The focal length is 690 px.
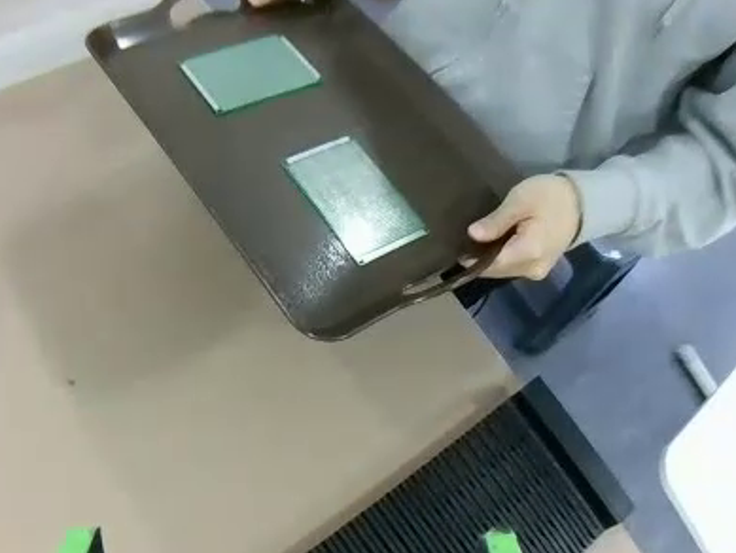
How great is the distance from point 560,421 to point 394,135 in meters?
0.339

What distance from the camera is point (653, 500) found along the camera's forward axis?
1.707 metres

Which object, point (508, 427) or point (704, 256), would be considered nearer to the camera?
point (508, 427)

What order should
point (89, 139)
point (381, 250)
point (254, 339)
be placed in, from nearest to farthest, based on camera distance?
point (381, 250)
point (254, 339)
point (89, 139)

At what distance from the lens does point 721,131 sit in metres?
0.567

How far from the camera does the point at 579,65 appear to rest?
60.6cm

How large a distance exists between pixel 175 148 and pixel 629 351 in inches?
66.53

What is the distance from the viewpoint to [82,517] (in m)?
0.551

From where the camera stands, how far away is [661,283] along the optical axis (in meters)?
2.089

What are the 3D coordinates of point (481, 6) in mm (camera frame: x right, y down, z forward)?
(120, -274, 648)

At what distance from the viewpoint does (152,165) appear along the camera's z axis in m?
0.747

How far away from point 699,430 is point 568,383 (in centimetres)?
103.9

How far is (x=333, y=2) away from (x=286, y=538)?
0.565 metres

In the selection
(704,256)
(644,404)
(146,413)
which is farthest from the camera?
(704,256)

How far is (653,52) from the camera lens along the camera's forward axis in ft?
1.839

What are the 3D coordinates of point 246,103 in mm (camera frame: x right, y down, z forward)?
(-108, -161, 606)

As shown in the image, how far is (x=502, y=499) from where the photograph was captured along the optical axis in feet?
2.138

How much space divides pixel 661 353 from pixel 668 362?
3.8 cm

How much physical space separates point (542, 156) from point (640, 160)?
11.2cm

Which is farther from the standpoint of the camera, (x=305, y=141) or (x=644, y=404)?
(x=644, y=404)

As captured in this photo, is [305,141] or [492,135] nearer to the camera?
[305,141]

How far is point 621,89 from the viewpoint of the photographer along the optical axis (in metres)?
0.603

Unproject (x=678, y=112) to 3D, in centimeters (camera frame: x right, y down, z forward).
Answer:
(31.5, -17.0, 62.7)
